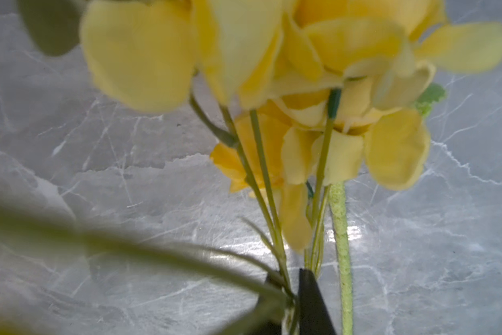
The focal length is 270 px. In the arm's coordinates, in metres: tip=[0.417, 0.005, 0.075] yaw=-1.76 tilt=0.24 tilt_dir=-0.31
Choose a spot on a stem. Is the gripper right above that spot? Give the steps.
Stem: at (337, 199)
Where the gripper would land: (289, 198)
Error right in the image ~ 0.027 m
Error up in the image ~ 0.001 m
Image right, in the arm's axes = (cos(yaw), sin(yaw)) = (cos(-1.76), sin(-1.76)) = (-0.188, -0.982)
Image up, in the arm's axes = (-sin(yaw), cos(yaw)) = (0.982, -0.188)
Move = error right * image right + error up * image up = 0.027 * (-0.188, -0.982) + 0.001 * (0.982, -0.188) = (-0.004, -0.027) m
New position = tip + move = (0.417, 0.005) + (-0.004, -0.027) = (0.413, -0.022) m
Distance to move = sqrt((-0.004)**2 + (-0.027)**2) = 0.027 m
Lined up (within 0.02 m)? 0.027 >= 0.02, so no
